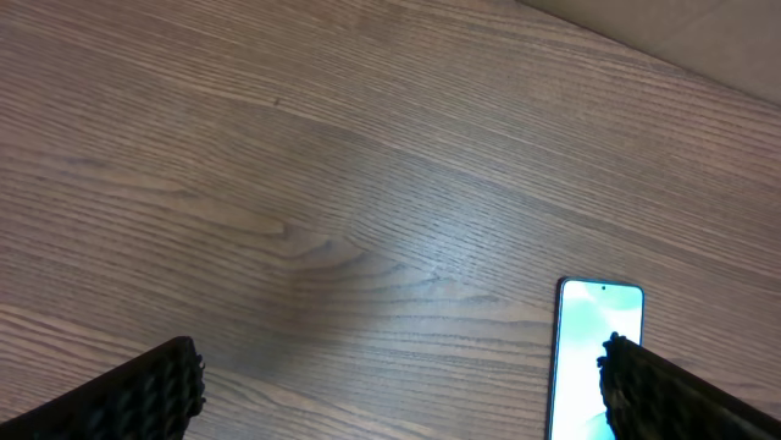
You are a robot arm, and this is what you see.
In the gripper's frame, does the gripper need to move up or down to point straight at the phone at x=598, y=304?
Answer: down
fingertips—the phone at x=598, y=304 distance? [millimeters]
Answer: roughly 298 mm
